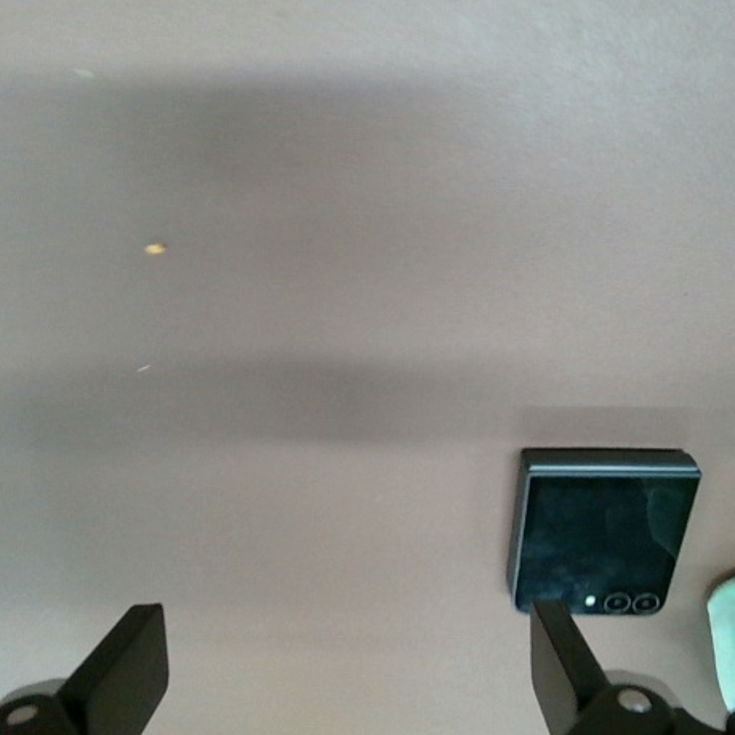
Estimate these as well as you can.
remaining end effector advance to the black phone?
Estimated 9.9 centimetres.
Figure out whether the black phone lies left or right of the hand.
Right!
